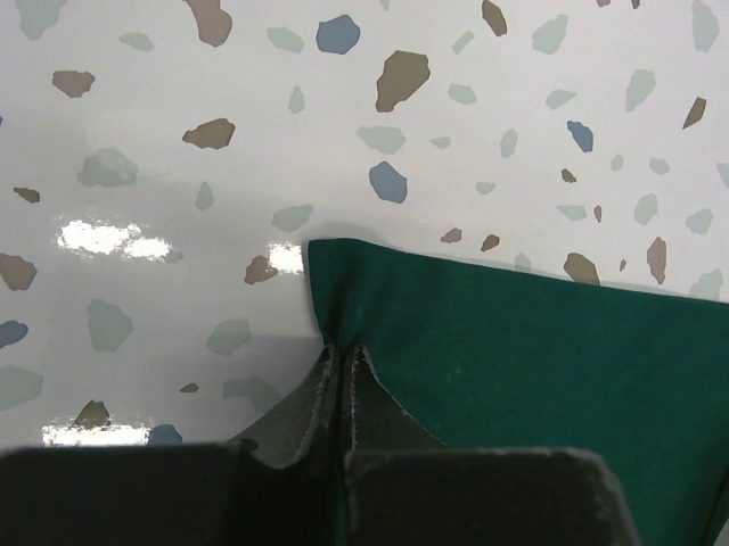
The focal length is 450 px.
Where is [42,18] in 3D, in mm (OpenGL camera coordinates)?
(-90, 71, -121)

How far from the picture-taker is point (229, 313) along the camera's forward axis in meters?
0.14

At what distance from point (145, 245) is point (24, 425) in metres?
0.06

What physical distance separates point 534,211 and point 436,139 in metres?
0.05

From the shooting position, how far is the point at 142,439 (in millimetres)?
135

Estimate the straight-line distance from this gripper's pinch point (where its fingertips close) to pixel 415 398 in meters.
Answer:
0.04

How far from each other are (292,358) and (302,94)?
0.284ft

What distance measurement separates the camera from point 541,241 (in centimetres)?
17.6

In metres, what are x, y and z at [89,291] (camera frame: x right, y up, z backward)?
(-0.082, -0.004, -0.128)

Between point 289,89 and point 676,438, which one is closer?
point 289,89

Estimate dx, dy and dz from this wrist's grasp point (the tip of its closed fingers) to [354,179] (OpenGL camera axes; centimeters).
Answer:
(0.2, 5.7, -0.2)

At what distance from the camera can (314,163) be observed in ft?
0.48

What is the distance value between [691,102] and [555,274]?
0.11m

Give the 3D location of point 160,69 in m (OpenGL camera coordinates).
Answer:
(-0.063, 0.061, -0.130)

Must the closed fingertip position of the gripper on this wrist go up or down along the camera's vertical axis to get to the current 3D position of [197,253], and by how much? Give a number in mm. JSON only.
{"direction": "up", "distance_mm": 32}

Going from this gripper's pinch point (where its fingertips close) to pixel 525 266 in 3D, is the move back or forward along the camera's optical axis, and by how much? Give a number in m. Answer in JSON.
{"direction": "forward", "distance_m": 0.026}

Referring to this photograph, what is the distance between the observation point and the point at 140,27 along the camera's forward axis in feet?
0.42

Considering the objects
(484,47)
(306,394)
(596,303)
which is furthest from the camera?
(596,303)

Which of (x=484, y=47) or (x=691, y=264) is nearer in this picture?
(x=484, y=47)

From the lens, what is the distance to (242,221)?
140mm

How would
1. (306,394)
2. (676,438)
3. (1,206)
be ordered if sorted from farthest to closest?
(676,438), (1,206), (306,394)

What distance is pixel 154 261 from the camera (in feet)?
0.44

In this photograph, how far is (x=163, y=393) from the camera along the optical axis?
136 millimetres

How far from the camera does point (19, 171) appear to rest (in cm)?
12.1

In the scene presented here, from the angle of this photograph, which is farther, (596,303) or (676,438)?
(676,438)

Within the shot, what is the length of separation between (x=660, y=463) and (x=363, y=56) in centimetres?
22.3

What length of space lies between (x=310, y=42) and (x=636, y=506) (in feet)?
0.79
